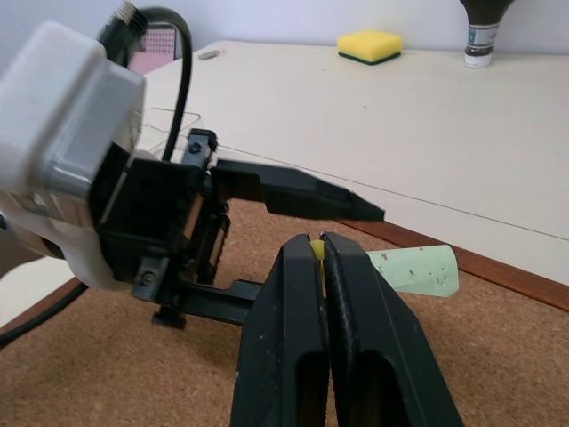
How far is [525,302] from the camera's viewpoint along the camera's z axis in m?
0.203

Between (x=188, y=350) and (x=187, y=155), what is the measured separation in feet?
0.400

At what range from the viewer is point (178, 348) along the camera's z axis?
0.698 feet

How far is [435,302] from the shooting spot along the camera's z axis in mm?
212

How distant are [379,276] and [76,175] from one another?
80mm

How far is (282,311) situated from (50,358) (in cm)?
22.8

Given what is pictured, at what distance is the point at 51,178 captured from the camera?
9.0 centimetres

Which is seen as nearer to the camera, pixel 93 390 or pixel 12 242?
pixel 12 242

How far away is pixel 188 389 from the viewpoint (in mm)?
193

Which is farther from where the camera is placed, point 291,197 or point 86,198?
point 291,197

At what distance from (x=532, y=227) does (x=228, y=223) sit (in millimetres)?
234

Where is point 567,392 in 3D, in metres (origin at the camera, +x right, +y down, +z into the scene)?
(0.136, 0.085, 0.164)

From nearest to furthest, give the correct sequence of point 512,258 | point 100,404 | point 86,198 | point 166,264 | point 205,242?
point 86,198, point 166,264, point 205,242, point 100,404, point 512,258

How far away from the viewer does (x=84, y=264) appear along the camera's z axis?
14.1 cm

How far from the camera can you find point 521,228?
26.2 cm

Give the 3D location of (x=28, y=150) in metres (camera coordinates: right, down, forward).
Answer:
(-0.061, -0.015, 0.085)

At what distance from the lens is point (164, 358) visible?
0.687ft

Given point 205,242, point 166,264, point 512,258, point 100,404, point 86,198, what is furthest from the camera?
point 512,258

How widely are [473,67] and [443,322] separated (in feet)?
1.484

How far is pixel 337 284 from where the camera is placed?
7.3 centimetres

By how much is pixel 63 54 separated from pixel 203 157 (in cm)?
7.2

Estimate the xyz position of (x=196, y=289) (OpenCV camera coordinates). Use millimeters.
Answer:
(-35, 32, 149)
